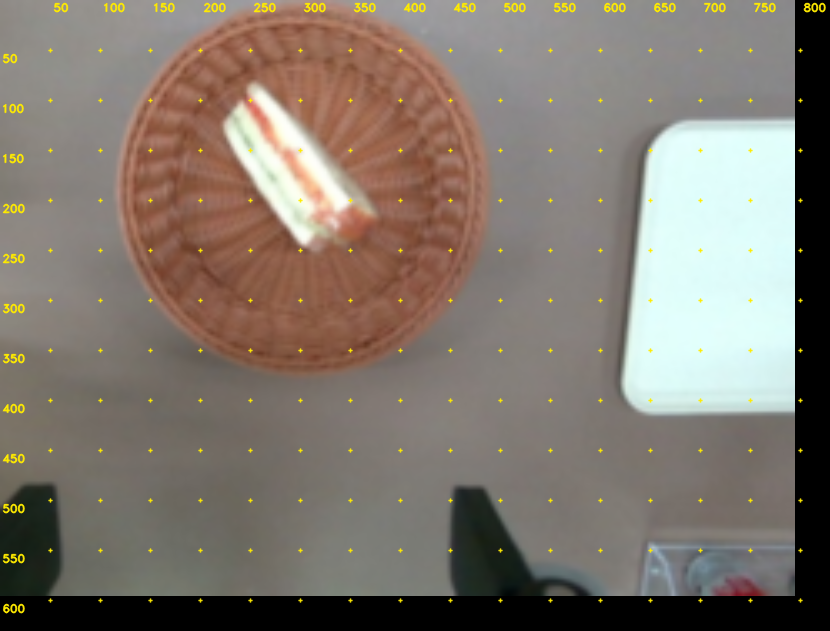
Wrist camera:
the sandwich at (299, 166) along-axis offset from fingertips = 0.327 m.
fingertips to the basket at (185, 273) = 0.425 m.
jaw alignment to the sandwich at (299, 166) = Right: 0.006 m, up: 0.081 m.
